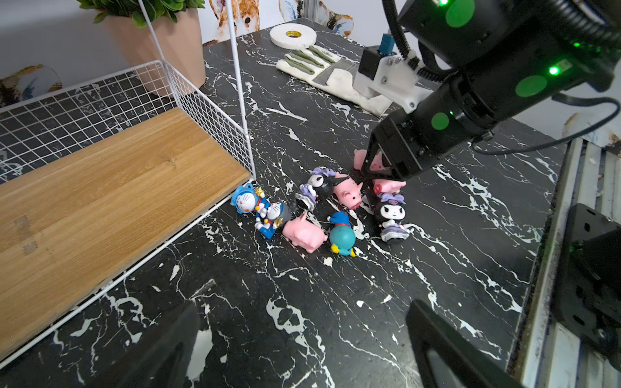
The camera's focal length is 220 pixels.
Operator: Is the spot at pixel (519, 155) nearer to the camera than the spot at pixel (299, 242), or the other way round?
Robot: the spot at pixel (299, 242)
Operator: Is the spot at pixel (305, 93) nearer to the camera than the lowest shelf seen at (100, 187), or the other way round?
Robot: the lowest shelf seen at (100, 187)
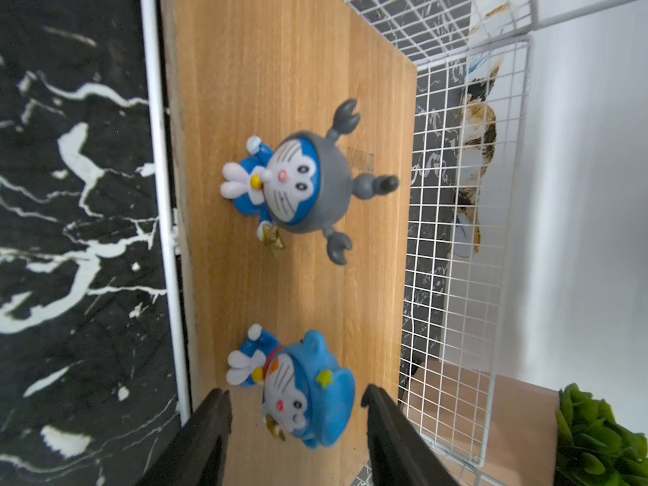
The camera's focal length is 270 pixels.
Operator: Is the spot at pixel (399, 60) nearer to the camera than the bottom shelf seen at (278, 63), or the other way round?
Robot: the bottom shelf seen at (278, 63)
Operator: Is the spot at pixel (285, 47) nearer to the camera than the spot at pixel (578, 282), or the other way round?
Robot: the spot at pixel (285, 47)
